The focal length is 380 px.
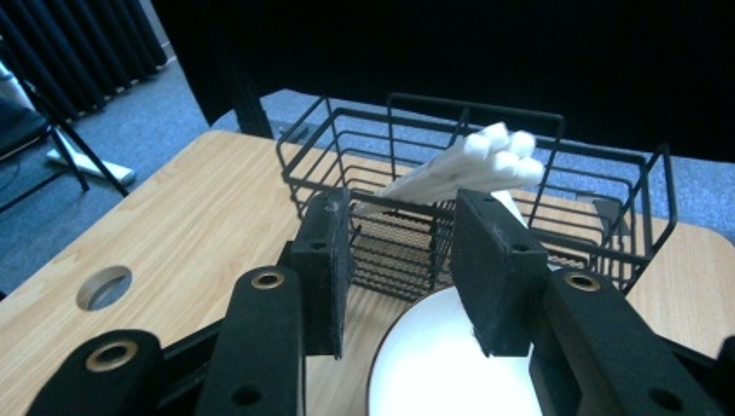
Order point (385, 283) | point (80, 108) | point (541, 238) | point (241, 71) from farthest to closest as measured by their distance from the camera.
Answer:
point (80, 108)
point (241, 71)
point (385, 283)
point (541, 238)

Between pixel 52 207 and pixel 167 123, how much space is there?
0.577 metres

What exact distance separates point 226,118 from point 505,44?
47.55 inches

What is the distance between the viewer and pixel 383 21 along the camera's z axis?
3.716 feet

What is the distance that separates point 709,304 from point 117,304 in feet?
1.611

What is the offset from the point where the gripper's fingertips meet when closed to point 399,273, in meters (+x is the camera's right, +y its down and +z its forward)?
(0.018, 0.049, 0.215)

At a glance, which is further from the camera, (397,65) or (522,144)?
(397,65)

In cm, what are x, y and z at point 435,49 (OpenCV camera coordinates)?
(20.8, -47.6, 112.0)

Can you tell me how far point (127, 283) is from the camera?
363 mm

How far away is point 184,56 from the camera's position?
1.216 meters

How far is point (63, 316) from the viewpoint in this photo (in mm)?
332

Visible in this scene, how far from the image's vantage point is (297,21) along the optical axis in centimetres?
126.3

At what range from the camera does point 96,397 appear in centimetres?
4.7

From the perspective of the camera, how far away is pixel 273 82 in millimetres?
1456

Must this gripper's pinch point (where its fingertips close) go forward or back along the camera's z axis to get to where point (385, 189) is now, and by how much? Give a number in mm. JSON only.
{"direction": "forward", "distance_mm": 103}

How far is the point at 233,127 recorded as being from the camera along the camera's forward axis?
1.632 metres

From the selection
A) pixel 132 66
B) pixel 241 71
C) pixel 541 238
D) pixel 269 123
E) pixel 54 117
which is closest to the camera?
pixel 541 238

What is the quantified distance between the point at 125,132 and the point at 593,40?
1856 mm

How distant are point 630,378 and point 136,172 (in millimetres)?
1745

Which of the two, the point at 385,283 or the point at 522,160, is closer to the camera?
the point at 522,160

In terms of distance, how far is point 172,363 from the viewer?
0.062 metres

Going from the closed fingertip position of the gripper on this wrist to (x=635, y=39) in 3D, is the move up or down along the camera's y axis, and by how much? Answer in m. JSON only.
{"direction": "up", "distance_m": 0.415}

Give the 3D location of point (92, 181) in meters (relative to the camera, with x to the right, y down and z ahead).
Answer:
(-1.085, -0.109, 1.478)

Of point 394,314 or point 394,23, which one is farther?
point 394,23

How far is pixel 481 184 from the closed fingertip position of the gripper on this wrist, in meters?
0.038

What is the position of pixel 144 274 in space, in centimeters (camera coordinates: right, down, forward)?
(-21.2, 6.3, 35.6)

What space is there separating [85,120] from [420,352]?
2.233 m
